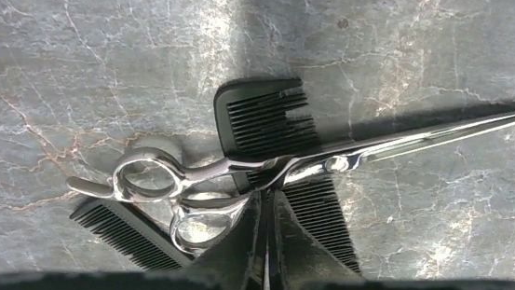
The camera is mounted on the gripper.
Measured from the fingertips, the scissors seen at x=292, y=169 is 0.015m away.
